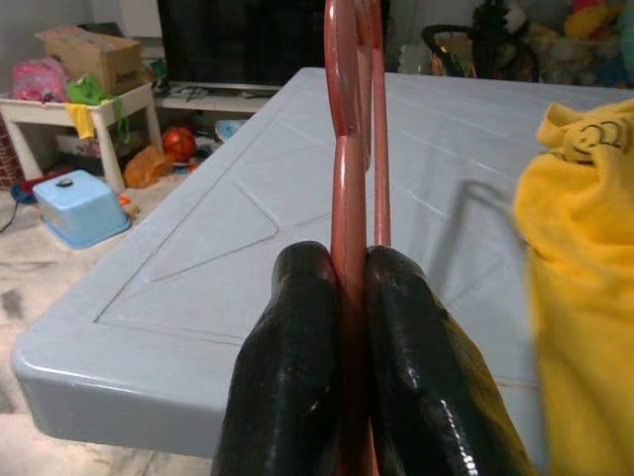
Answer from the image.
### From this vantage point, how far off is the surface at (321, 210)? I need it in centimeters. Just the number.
28.9

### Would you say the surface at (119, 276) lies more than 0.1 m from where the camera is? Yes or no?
Yes

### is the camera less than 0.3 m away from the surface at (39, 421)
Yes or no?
Yes

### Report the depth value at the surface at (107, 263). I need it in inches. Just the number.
8.5

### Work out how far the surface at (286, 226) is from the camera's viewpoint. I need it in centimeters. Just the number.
26.7

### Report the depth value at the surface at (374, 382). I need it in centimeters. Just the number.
6.6

